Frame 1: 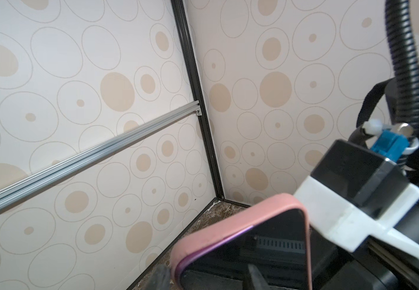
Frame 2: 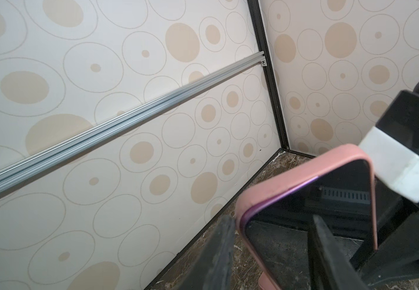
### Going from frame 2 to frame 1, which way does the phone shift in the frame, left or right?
Left

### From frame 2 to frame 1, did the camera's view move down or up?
Up

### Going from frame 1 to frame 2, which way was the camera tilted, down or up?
Down

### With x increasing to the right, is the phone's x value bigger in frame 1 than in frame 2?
No

